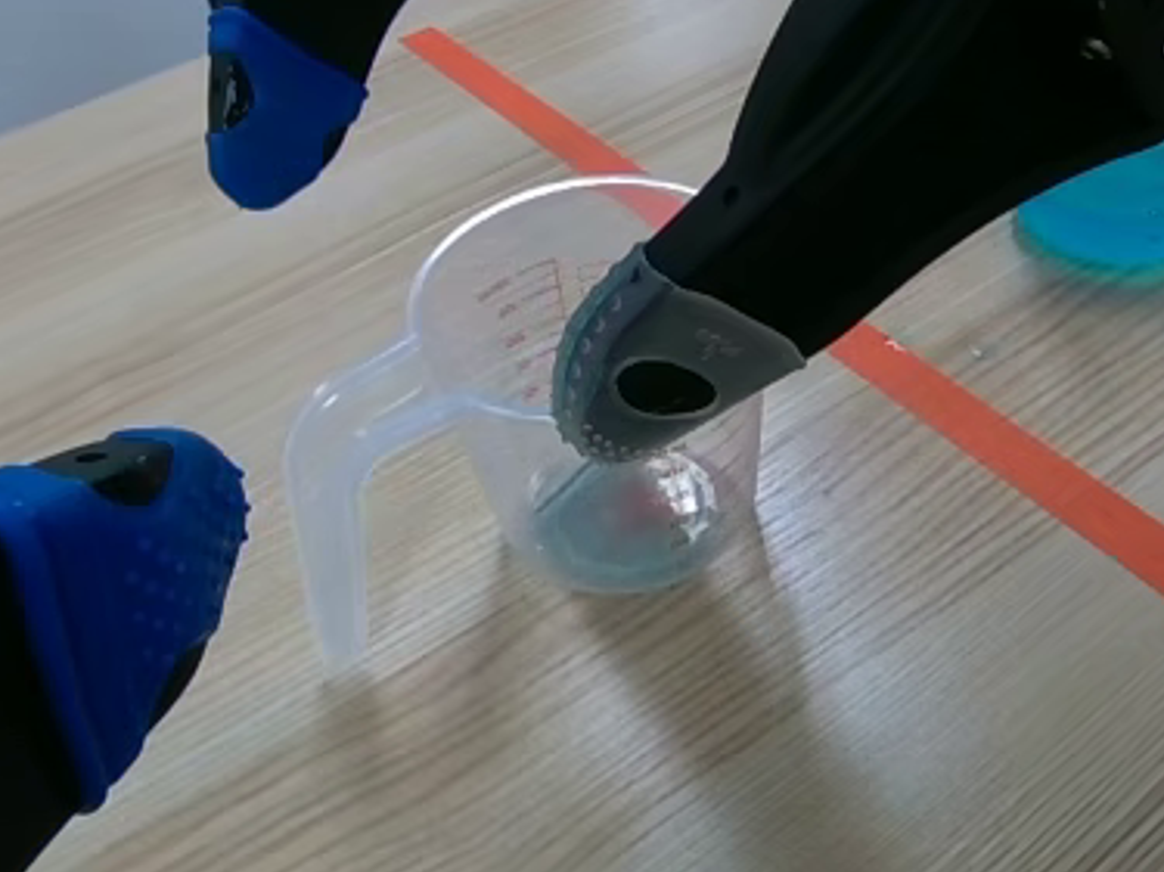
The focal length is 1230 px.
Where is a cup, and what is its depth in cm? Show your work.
Location: (609, 529)
Opposite edges: (461, 228), (553, 579)
Size in pixels = sqrt((553 - 461)**2 + (579 - 228)**2) = 363 px
True size ~ 10.1 cm
Depth = focal length * true size / size in pixels = 1230 * 10.1 / 363 = 34.2 cm
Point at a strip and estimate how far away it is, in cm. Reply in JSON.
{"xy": [1134, 538], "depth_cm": 33.9}
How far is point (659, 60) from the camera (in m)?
0.565
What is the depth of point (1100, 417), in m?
0.374
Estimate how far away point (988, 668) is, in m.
0.316
